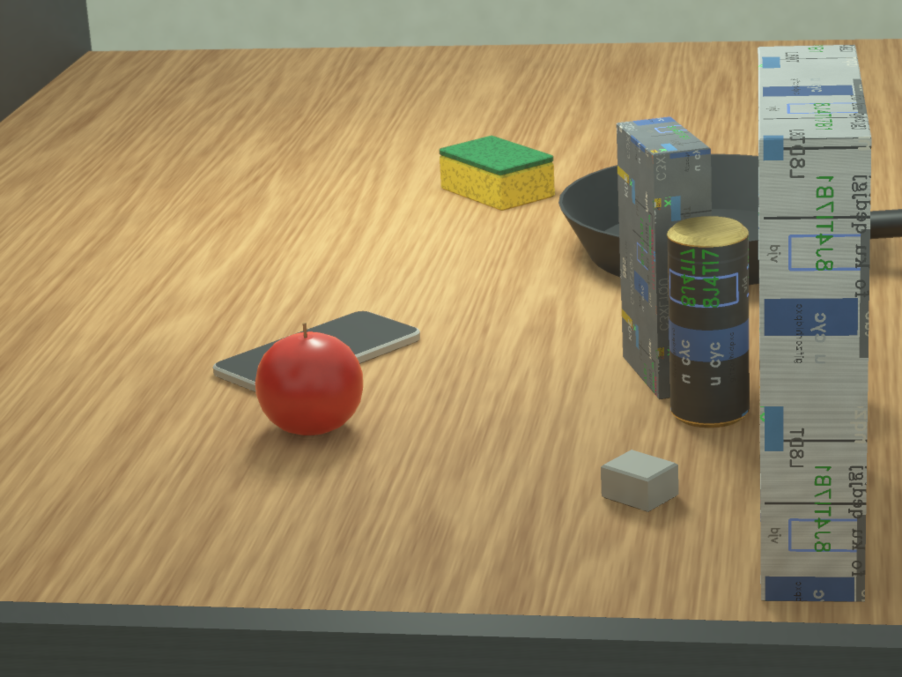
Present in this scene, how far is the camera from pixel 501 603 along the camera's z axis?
1.279m

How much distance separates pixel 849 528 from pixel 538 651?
33.4 centimetres

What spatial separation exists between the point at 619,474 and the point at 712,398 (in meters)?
0.128

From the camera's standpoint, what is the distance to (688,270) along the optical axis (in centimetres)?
145.6

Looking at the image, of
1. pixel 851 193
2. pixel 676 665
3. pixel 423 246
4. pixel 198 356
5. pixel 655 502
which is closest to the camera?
pixel 676 665

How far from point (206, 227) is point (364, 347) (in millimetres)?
364

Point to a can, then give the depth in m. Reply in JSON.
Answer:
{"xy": [708, 321], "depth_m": 1.464}

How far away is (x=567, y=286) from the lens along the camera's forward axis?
1.769 metres

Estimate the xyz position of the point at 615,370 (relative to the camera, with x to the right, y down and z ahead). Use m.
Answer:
(0.118, 0.023, 1.599)

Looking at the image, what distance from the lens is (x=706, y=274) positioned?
145.2cm

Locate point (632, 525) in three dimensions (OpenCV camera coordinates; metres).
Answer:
(0.111, 0.114, 1.364)

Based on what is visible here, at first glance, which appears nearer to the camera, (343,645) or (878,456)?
(343,645)

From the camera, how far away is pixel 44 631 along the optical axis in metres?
0.999

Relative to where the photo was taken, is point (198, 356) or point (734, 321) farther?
point (198, 356)

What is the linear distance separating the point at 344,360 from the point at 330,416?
0.039 meters

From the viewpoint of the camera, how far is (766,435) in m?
1.227

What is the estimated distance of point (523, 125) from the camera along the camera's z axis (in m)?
2.212

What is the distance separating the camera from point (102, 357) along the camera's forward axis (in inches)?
66.10

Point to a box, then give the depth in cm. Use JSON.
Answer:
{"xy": [647, 214], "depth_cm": 151.2}
